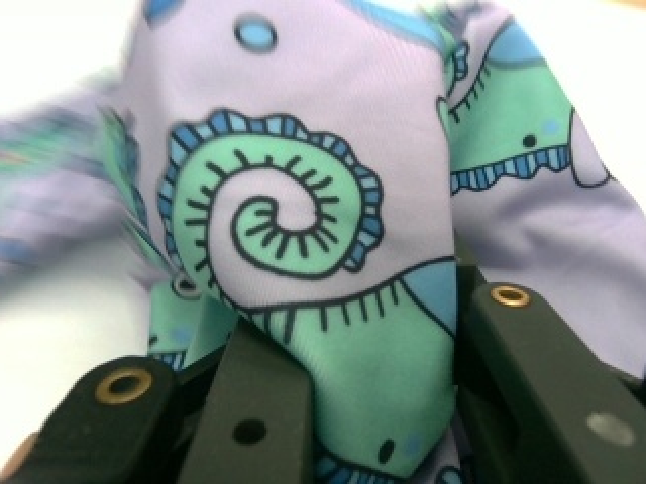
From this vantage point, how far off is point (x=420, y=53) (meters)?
Looks like 0.076 meters.

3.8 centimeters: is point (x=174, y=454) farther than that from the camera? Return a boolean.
True

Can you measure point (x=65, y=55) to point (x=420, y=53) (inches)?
The distance is about 8.6 inches.

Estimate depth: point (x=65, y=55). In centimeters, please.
It's about 22.5 centimeters away.

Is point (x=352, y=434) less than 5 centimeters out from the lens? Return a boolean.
False

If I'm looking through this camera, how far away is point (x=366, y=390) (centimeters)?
Approximately 6.9 centimeters.

